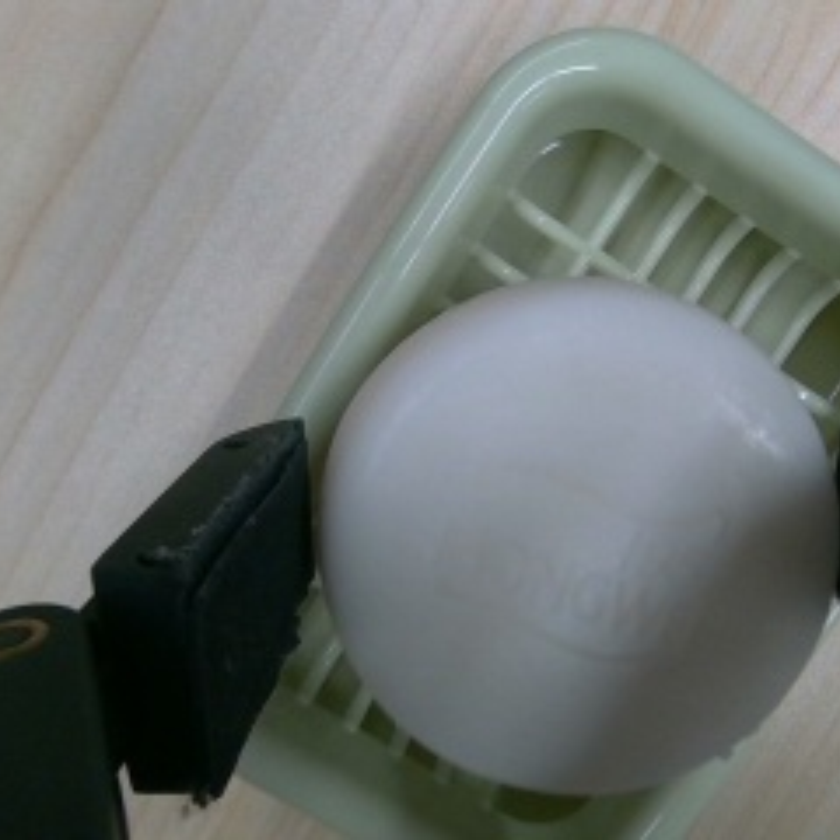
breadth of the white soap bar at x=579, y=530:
5.6 centimeters
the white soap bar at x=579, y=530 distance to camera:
8.0 centimeters
